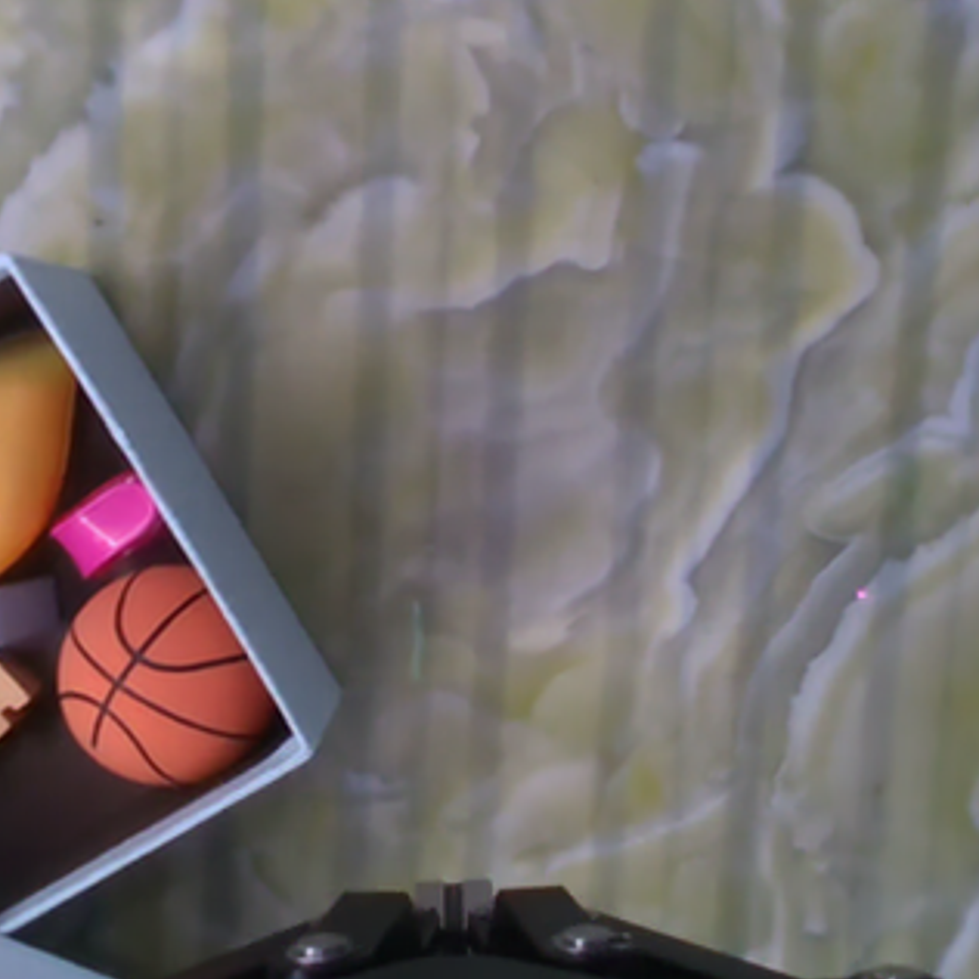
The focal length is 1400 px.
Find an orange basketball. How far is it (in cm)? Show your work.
Pixel: (165, 701)
Edges: (98, 591), (210, 777)
Apparent size = √((210 − 98)² + (777 − 591)²) = 217 px
True size ≈ 5.8 cm
Distance = focal length × true size ÷ apparent size = 1400 × 5.8 ÷ 217 = 37.4 cm
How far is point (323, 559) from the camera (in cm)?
42.0
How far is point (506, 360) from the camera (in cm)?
41.3
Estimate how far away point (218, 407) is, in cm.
41.5
